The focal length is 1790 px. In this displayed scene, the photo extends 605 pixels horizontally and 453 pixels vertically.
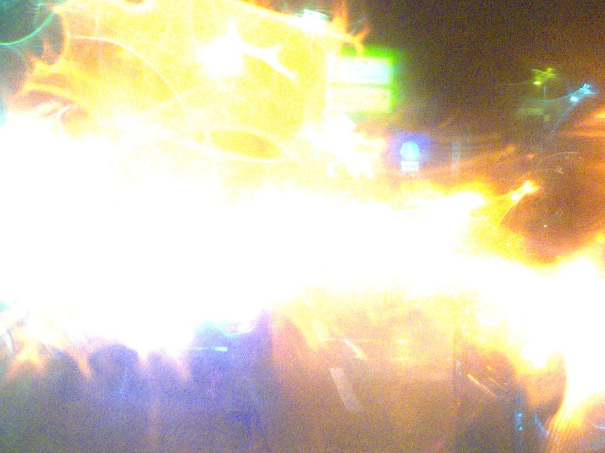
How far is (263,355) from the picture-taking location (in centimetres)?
1443

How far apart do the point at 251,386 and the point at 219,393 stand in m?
0.27

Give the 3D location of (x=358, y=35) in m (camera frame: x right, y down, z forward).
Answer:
(1.92, -6.51, 61.80)

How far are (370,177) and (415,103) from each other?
2952 millimetres

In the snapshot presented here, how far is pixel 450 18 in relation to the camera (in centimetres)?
6158

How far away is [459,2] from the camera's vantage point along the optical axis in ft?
202

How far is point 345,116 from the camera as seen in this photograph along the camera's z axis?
203 ft

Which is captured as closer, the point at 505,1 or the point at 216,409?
the point at 216,409

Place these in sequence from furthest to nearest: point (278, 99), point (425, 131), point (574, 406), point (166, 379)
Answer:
point (278, 99), point (425, 131), point (166, 379), point (574, 406)

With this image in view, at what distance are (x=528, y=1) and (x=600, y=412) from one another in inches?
2133

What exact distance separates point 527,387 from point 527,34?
178 ft

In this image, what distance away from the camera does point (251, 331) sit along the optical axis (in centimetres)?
1438

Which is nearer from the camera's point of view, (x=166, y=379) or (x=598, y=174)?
(x=598, y=174)

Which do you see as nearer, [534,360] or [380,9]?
[534,360]

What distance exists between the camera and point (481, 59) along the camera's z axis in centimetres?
6168

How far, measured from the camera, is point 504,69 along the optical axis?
202ft

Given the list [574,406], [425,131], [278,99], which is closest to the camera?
[574,406]

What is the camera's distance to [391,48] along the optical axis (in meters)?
61.9

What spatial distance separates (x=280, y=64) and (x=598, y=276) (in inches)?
2128

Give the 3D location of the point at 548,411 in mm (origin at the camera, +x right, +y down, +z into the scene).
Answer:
(1104, 827, 8116)

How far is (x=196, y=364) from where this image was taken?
14.4m

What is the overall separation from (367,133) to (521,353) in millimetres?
53967

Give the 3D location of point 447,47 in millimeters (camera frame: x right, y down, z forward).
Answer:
(4979, -6087, 61774)
